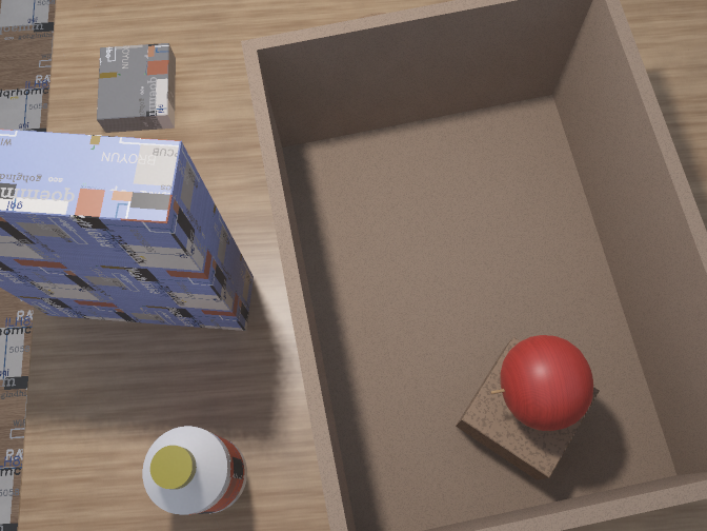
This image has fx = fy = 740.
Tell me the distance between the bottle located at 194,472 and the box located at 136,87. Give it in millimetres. 398
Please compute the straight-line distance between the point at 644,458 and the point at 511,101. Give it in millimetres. 360
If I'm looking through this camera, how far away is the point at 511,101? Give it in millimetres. 749
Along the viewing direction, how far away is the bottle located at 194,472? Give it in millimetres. 532
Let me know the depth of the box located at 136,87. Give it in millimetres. 739
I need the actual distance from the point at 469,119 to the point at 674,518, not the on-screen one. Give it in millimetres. 410
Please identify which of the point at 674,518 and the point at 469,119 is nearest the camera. point at 674,518
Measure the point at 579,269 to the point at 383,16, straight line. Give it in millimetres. 294
